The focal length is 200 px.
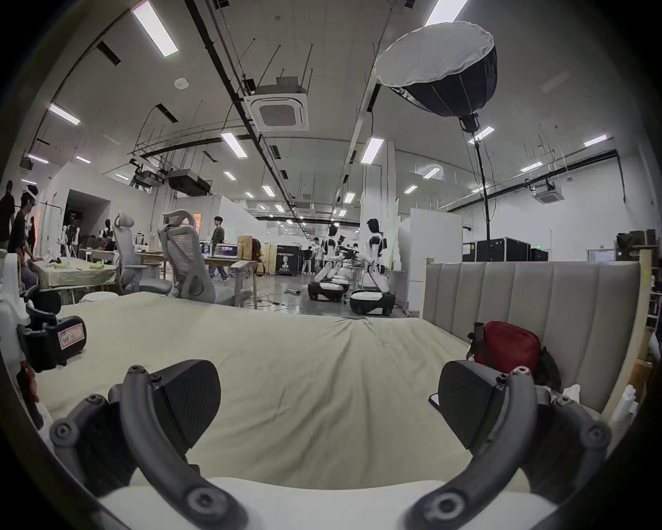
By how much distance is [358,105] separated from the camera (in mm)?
4051

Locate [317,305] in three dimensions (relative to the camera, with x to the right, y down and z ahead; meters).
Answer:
(-0.240, 0.719, 3.409)

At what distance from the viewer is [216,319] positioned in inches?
31.95

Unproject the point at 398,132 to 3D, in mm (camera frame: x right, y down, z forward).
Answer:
(2126, -4224, 5106)

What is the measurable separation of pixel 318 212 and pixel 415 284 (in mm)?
6208

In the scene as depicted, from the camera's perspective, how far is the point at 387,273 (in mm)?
3710

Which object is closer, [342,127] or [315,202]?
[342,127]

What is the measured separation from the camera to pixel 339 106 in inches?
164.35

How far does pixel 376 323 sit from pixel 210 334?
0.787 metres

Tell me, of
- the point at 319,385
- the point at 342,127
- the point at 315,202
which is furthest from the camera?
the point at 315,202

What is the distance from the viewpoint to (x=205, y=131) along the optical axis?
4.605 meters

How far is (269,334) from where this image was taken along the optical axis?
0.733 meters

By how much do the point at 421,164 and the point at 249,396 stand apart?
8145mm

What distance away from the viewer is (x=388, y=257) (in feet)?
11.652

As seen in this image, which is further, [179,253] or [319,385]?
[179,253]

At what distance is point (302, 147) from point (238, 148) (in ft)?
10.073

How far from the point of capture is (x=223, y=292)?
133.3 centimetres

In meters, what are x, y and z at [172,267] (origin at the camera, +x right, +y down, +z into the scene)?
(-1.098, 0.015, 1.071)

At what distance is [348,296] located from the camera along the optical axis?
3996 millimetres

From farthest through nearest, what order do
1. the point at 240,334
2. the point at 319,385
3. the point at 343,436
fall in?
the point at 240,334 → the point at 319,385 → the point at 343,436

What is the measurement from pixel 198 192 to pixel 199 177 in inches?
25.84

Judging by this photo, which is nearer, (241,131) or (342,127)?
(241,131)

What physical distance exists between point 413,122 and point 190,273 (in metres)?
6.395
